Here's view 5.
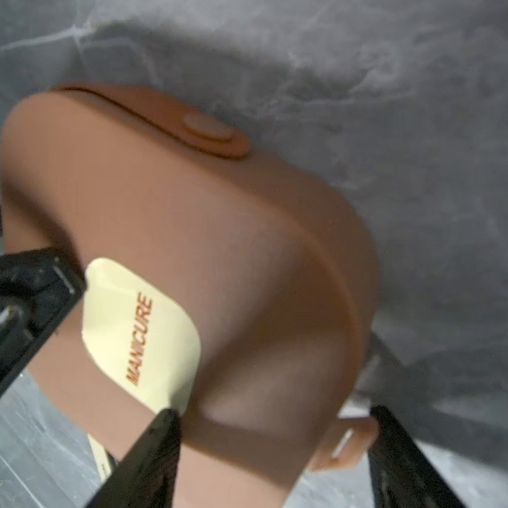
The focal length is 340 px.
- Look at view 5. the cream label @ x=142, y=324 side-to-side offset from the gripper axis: 3 cm to the left
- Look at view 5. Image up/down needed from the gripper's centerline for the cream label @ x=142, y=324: Up
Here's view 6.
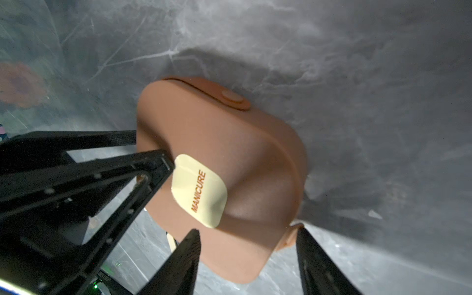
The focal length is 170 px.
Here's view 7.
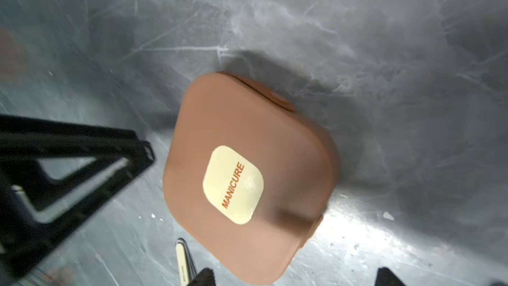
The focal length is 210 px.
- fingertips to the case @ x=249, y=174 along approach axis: 4 cm
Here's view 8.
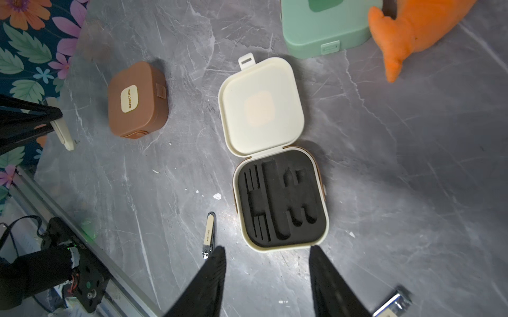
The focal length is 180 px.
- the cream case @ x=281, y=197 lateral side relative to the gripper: Right
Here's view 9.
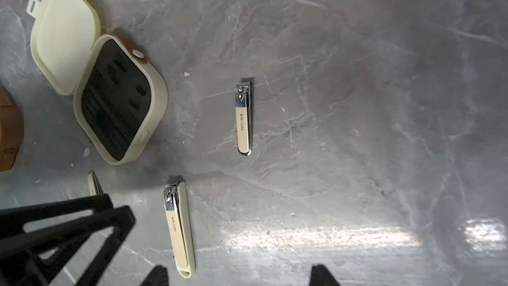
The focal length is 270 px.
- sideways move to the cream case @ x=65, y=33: 20 cm to the left
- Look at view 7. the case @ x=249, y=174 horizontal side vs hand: Left
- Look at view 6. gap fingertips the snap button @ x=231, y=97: 7 cm
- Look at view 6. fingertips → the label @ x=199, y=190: 4 cm
